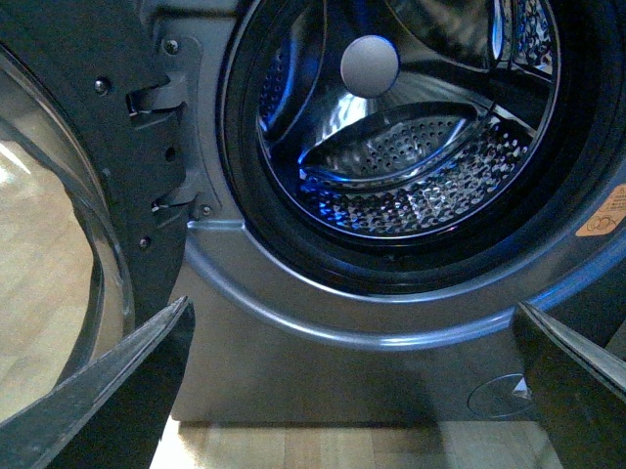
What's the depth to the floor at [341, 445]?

24.1 inches

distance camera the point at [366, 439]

24.4 inches

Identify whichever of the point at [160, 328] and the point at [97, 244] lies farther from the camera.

the point at [97, 244]

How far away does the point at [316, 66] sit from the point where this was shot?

26.9 inches

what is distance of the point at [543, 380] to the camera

3.4 inches

